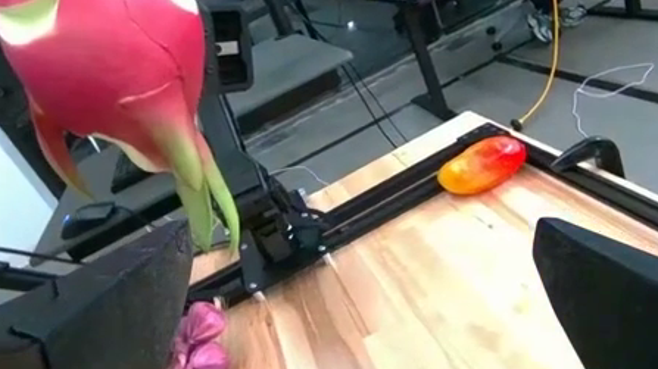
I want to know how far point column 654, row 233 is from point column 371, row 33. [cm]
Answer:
348.7 cm
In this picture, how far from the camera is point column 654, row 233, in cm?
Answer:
48.5 cm
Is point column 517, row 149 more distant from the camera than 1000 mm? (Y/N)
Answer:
N
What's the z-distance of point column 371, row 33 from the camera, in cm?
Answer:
373.6 cm
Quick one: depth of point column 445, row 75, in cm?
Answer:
337.3 cm
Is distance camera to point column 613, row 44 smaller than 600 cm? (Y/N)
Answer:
Y
